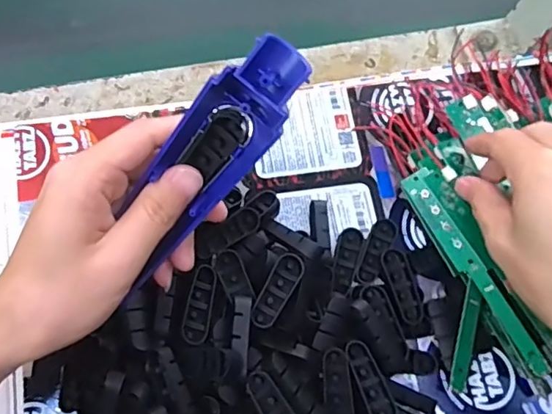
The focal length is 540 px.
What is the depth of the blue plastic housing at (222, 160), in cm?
26.1
